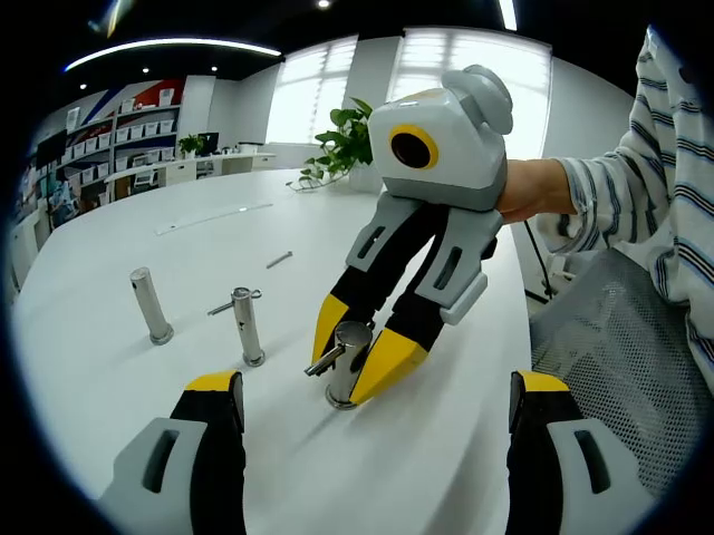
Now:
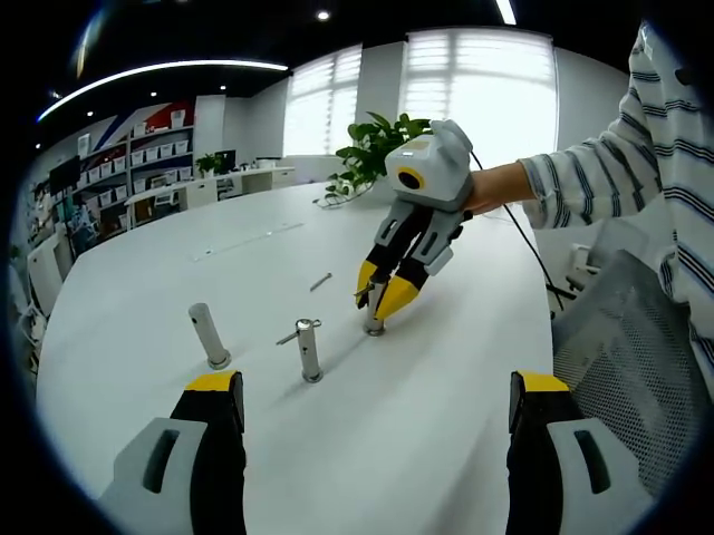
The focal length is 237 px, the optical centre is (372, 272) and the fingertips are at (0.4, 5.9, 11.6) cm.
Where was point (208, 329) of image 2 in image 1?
[150, 298]
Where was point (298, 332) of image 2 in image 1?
[233, 302]
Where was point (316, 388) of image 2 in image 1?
[258, 373]
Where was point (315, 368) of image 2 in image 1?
[256, 349]
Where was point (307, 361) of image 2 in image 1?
[247, 341]
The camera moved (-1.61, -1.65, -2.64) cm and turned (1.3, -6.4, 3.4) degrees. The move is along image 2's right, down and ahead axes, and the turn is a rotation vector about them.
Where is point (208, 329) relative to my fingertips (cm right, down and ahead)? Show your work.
In image 1: (150, 298)
Lens distortion: large, but it has little effect on this depth
Corrected for the turn = (150, 298) rotated by (-1.3, 6.4, -3.4) degrees = (196, 312)
Shift in y = 312 - 329 = -17 px
Pixels from centre = 312 - 272 = 40 px
Depth = (focal length · move down - pixels from centre · move ahead) / shift = (237 · (-1.65) - 40 · (-2.64)) / (-17) = (-391.05 - (-105.6)) / (-17) = -285.45 / (-17) = 16.8 cm
Right of the camera ≈ -14.5 cm
Down from the camera ≈ 5.0 cm
From the fingertips = (right, down, depth) - fingertips = (-14.5, 5.0, 16.8) - (0.4, 5.9, 11.6) = (-14.9, -0.9, 5.2) cm
Would closing now pinch that exact spot? no
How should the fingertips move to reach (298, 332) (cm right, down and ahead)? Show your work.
In image 1: (233, 302)
Lens distortion: too large to triangulate
Estimated depth ≈ 16.1 cm
Right of the camera ≈ -5.4 cm
Down from the camera ≈ 4.4 cm
From the fingertips = (right, down, depth) - fingertips = (-5.4, 4.4, 16.1) - (0.4, 5.9, 11.6) = (-5.8, -1.5, 4.5) cm
Would closing now pinch that exact spot? no
